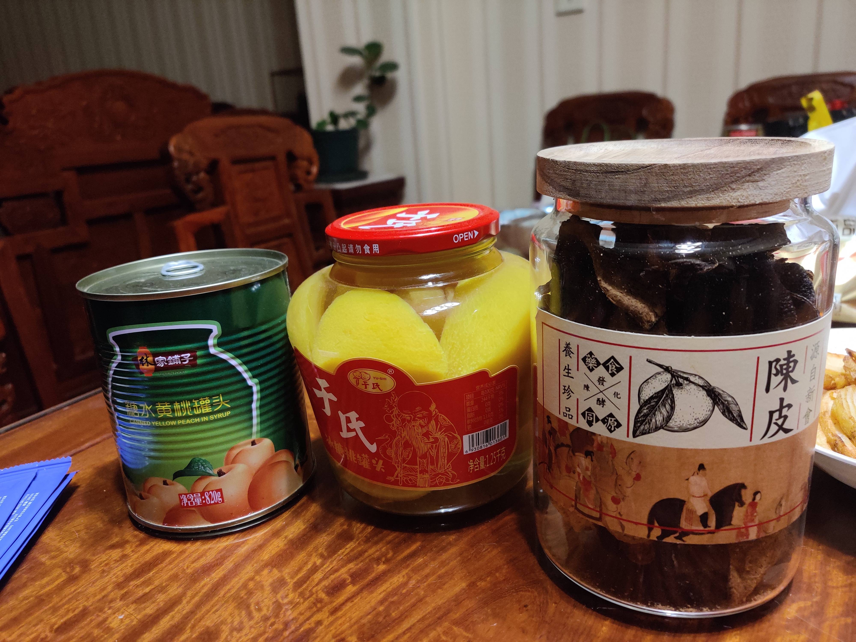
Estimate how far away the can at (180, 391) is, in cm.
35.8
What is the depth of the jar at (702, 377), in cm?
27.3
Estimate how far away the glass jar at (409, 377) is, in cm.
35.6
